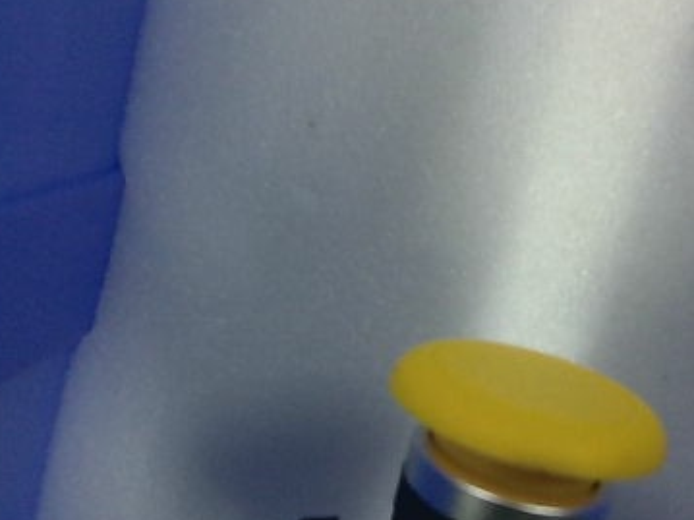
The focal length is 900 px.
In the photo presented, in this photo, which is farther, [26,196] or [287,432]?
[287,432]

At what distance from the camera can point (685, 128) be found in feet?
0.53

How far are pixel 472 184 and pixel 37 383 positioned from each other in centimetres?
9.1

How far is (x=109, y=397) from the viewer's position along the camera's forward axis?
0.606ft

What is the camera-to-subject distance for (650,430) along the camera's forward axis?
0.16 m

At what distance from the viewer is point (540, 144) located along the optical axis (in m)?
0.17

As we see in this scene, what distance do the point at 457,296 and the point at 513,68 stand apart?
4.4 centimetres

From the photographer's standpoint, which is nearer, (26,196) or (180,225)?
(26,196)

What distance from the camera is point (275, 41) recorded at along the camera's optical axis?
0.550 feet

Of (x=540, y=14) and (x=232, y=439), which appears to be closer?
(x=540, y=14)

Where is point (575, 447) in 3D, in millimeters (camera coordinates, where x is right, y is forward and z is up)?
(35, 139, -29)

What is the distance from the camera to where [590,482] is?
0.14 m

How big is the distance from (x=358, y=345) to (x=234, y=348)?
0.081ft

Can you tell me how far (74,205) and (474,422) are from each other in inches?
3.05

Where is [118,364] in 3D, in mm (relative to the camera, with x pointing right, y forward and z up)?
(-46, 183, -21)

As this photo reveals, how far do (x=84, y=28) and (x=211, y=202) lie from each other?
42 mm

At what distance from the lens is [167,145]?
17.4 cm

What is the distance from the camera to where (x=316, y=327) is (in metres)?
0.18

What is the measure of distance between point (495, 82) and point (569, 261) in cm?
3.7

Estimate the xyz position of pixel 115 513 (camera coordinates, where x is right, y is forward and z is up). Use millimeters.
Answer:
(-48, 189, -53)

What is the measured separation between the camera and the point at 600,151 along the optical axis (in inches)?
6.49
